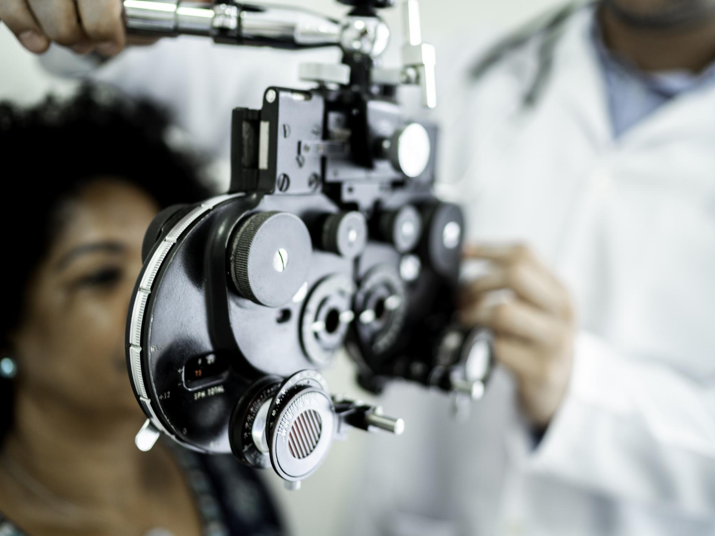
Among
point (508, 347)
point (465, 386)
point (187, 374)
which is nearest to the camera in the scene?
point (187, 374)

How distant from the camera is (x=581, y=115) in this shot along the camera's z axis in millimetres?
822

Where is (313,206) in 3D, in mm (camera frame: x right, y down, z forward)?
(-31, -43, 388)

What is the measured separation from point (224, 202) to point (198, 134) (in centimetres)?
48

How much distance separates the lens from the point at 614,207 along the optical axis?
78 cm

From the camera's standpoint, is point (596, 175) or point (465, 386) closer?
point (465, 386)

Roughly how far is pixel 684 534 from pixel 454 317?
49 cm

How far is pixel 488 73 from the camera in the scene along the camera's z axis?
881 mm

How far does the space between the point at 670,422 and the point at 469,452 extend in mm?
316

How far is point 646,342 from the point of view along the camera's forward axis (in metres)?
0.76

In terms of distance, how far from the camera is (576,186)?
812mm

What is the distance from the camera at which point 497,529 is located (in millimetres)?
826

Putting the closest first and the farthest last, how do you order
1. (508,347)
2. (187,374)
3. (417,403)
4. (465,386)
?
(187,374) → (465,386) → (508,347) → (417,403)

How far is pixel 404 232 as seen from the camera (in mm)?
463

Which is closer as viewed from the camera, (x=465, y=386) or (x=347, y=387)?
(x=465, y=386)

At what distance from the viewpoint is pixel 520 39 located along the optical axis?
0.91 meters

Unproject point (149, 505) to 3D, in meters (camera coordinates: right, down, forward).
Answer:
(-0.25, 0.29, 0.67)

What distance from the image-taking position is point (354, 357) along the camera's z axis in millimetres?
485

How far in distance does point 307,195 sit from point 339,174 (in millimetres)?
31

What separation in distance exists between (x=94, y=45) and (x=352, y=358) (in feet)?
1.03

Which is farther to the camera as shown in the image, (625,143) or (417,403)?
(417,403)

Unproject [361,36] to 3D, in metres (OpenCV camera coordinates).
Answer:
(0.00, -0.16, 0.38)

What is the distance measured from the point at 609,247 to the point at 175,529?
0.69 metres
